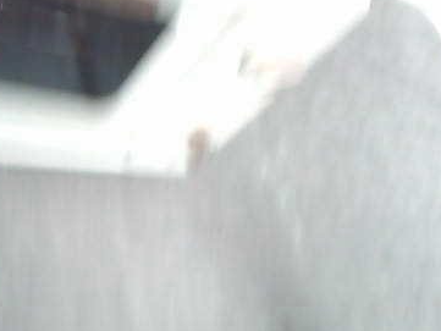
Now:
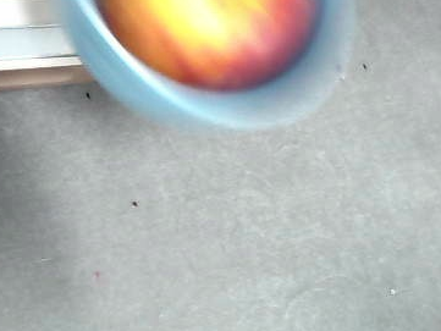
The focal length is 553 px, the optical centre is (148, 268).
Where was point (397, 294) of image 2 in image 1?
out of view
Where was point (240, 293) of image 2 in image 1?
out of view
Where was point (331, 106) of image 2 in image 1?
out of view
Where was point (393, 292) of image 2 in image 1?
out of view
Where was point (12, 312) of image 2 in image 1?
out of view
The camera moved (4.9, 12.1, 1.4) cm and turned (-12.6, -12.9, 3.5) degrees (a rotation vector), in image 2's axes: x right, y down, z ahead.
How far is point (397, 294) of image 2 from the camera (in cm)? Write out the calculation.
In image 1: out of view, so can't triangulate
Depth: about 37.4 cm
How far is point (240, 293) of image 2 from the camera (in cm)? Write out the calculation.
In image 1: out of view, so can't triangulate
Depth: about 33.8 cm
